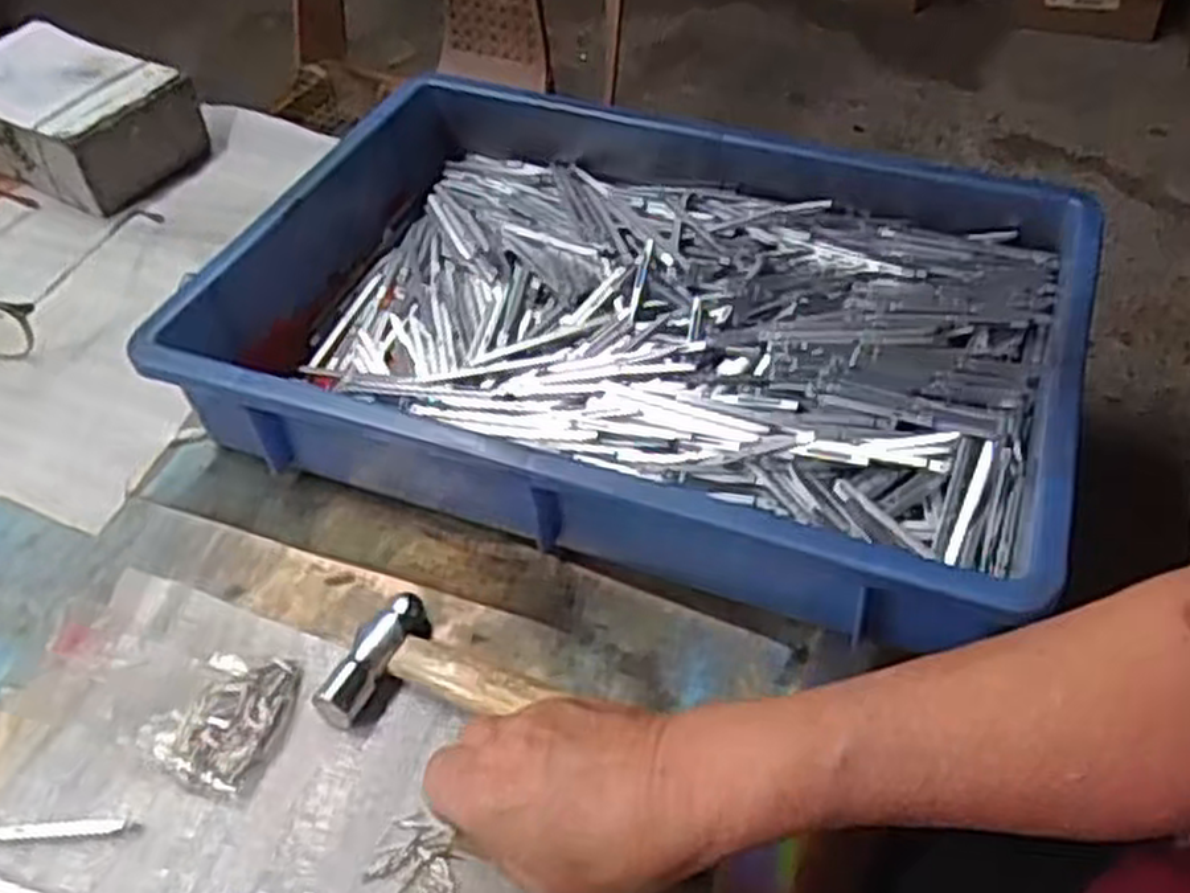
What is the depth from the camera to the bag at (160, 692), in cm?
44.0
